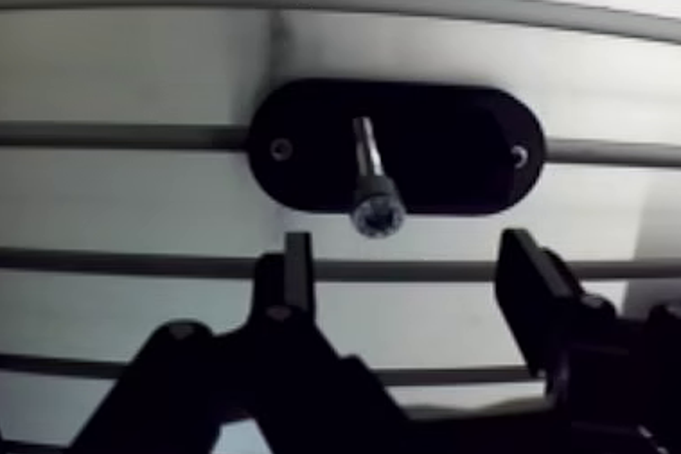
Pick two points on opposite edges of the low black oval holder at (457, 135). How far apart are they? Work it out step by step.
True span: about 10.4 cm
Edges: (247, 144), (545, 150)
Span in pixels = sqrt((545 - 247)^2 + (150 - 144)^2) = 298 px
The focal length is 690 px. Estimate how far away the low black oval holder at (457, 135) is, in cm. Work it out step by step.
Distance = focal length * true span / span in pixels = 690 * 10.4 / 298 = 24.1 cm
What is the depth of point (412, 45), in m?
0.227
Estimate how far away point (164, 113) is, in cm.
23.3
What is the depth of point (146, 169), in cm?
24.0
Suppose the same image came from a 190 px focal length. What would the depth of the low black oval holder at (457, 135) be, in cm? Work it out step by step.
Distance = focal length * true span / span in pixels = 190 * 10.4 / 298 = 6.6 cm
